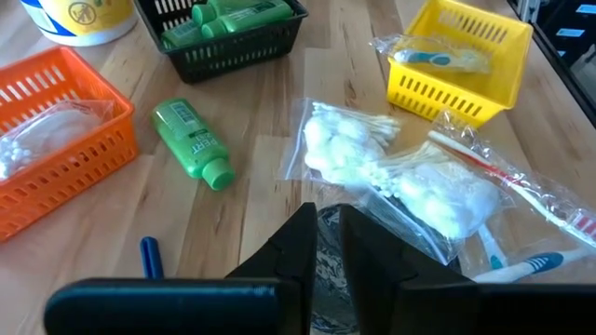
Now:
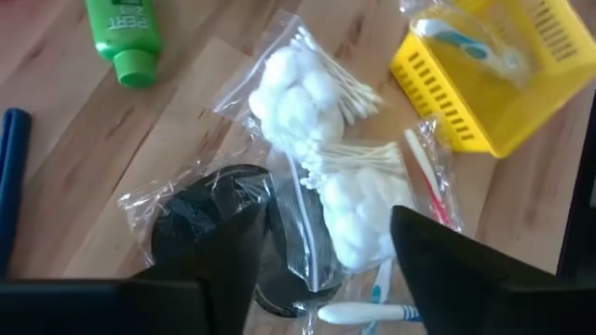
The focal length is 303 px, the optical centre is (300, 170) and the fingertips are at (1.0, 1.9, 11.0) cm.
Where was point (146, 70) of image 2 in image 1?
[226, 169]
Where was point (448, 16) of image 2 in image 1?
[411, 43]
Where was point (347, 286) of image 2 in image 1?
[466, 257]
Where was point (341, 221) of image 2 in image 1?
[429, 203]
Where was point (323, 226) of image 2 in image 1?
[416, 217]
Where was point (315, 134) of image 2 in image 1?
[368, 159]
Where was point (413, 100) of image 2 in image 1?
[419, 113]
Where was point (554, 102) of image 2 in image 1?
[516, 69]
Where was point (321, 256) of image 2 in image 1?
[432, 234]
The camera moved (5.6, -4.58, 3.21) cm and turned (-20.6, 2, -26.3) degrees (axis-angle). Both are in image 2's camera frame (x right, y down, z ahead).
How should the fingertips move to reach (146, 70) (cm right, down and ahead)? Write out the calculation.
Match in image 1: (226, 169)
Lens distortion: small
Without the rotation = (226, 169) rotated by (20.6, -2, 26.3) degrees = (243, 18)
Shift in x = 243 - 146 = 97 px
Pixels from centre = 243 - 300 = -57 px
Depth = (focal length · move right - pixels from centre · move ahead) / shift = (303 · 5.6 - (-57) · 3.21) / 97 = (1696.8 - (-182.97)) / 97 = 1879.77 / 97 = 19.4 cm
Right of the camera = (x - centre x) · depth / focal length = (146 - 300) · 19.4 / 303 = -9.9 cm
Down from the camera = (y - centre y) · depth / focal length = (70 - 170) · 19.4 / 303 = -6.4 cm
Offset = (right, down, depth) - fingertips = (-9.9, -6.4, 19.4) - (1.0, 1.9, 11.0) = (-10.9, -8.3, 8.4) cm
Between the fingers? no
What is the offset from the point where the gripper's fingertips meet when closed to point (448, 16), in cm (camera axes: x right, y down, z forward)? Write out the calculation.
Match in image 1: (411, 43)
Lens distortion: small
Without the rotation = (411, 43) rotated by (20.6, -2, 26.3) degrees = (502, -25)
Shift in x = 502 - 448 = 54 px
Pixels from centre = 502 - 300 = 202 px
Depth = (focal length · move right - pixels from centre · move ahead) / shift = (303 · 5.6 - 202 · 3.21) / 54 = (1696.8 - 648.42) / 54 = 1048.38 / 54 = 19.4 cm
Right of the camera ≈ 9.6 cm
Down from the camera ≈ -10.0 cm
Offset = (right, down, depth) - fingertips = (9.6, -10.0, 19.4) - (1.0, 1.9, 11.0) = (8.6, -11.9, 8.4) cm
Between the fingers? no
